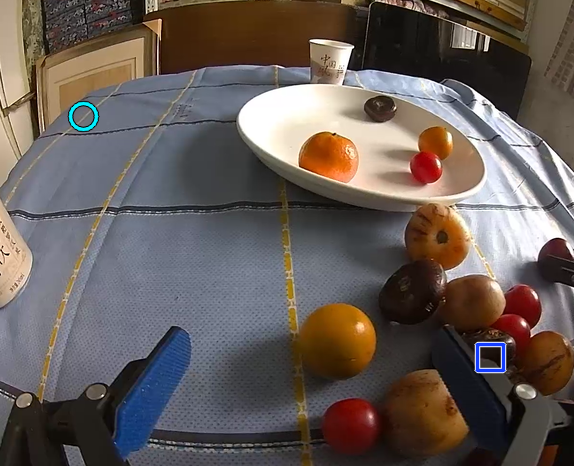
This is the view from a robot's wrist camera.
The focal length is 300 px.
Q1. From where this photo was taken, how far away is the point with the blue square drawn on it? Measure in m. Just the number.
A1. 0.110

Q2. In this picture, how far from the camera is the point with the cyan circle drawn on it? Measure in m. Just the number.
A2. 0.379

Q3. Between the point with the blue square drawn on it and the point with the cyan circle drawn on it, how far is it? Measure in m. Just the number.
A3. 0.576

